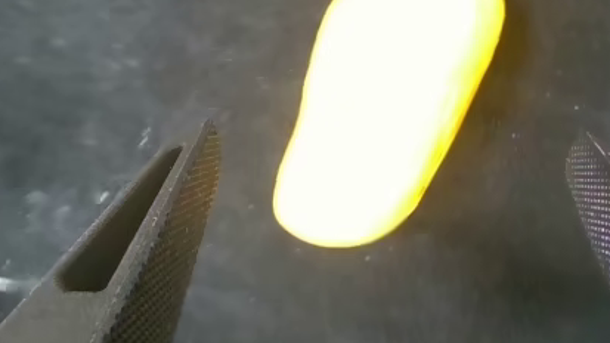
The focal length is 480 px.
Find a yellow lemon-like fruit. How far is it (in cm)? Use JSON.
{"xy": [414, 17], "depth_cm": 14.8}
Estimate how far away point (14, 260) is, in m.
0.270
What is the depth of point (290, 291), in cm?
24.6
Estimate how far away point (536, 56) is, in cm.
18.3
